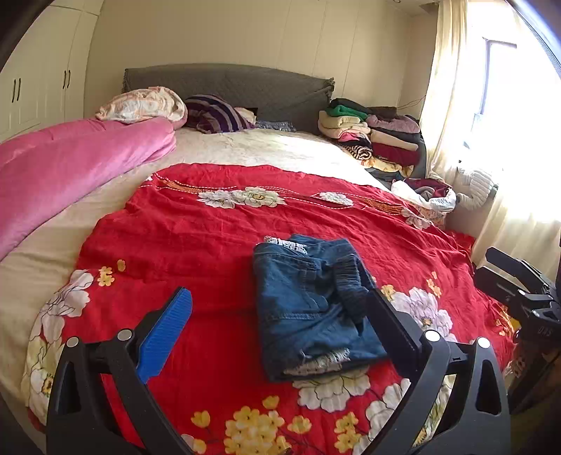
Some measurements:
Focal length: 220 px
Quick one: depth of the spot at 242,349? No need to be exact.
approx. 21 cm
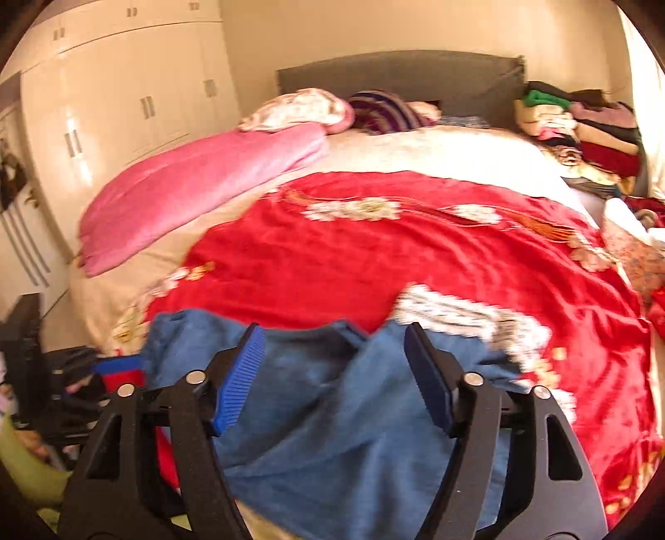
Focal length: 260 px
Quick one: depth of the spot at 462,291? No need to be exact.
approx. 32 cm
